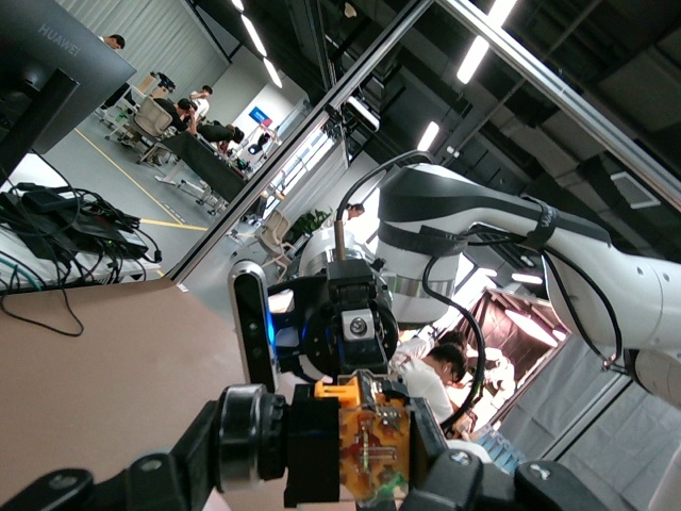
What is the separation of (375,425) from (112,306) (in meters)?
0.91

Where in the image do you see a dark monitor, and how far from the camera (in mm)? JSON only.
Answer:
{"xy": [48, 64], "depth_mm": 778}

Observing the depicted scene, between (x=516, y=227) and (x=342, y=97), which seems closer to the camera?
(x=516, y=227)

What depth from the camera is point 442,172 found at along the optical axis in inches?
16.94

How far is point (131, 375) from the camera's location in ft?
2.46

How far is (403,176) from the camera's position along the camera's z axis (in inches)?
17.04

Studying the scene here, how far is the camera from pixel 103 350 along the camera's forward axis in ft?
2.45

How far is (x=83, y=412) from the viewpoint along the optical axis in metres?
0.60

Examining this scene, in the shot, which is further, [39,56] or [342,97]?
[342,97]

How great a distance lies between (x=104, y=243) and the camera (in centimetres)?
101.5

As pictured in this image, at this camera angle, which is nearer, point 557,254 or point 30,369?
point 557,254

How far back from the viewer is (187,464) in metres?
0.12

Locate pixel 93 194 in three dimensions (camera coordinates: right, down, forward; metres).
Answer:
(-0.656, -0.172, 1.071)

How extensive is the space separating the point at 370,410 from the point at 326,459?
20 mm

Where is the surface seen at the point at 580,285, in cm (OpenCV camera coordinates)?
(26.3, 2.9, 45.5)

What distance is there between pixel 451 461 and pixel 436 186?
0.34m

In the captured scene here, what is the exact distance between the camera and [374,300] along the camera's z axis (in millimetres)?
303

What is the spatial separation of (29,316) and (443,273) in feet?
2.22
